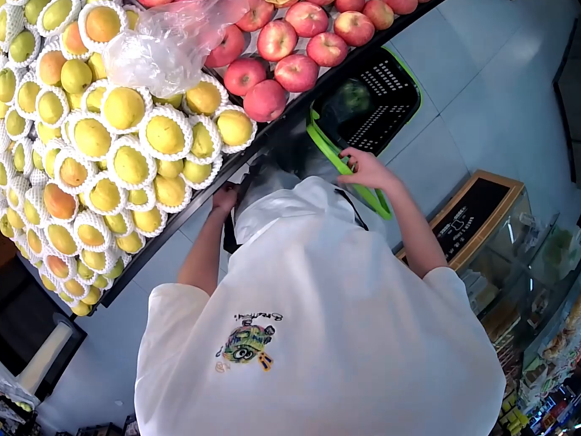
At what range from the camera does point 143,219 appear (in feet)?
1.589

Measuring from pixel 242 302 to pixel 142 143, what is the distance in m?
0.304

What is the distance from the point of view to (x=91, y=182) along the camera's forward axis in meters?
0.370

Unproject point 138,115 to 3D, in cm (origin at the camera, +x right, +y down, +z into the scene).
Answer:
(-23.7, -15.8, 33.1)

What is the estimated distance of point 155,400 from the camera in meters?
0.182

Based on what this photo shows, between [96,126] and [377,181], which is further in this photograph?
[377,181]

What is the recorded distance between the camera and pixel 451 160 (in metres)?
1.541

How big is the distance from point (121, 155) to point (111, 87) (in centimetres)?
12.1

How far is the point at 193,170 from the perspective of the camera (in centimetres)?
46.9

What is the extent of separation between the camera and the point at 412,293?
319 millimetres

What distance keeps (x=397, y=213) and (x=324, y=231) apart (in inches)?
7.80

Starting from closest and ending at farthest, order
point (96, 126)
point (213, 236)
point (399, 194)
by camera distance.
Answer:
point (96, 126) < point (399, 194) < point (213, 236)

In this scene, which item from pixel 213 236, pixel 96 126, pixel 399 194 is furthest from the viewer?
pixel 213 236

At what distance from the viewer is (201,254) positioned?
0.501 meters

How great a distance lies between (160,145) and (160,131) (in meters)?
0.027

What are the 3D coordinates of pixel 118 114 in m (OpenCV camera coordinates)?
(-0.259, -0.153, 0.304)

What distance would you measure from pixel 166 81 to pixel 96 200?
258mm

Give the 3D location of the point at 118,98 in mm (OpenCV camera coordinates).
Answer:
(-255, -176, 291)

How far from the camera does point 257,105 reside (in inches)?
16.66

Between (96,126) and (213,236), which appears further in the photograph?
(213,236)

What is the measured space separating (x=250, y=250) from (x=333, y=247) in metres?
0.125

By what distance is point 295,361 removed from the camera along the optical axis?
0.733 feet
